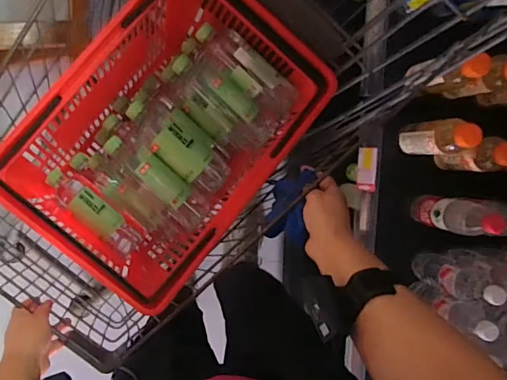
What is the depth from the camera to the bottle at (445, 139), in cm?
84.3
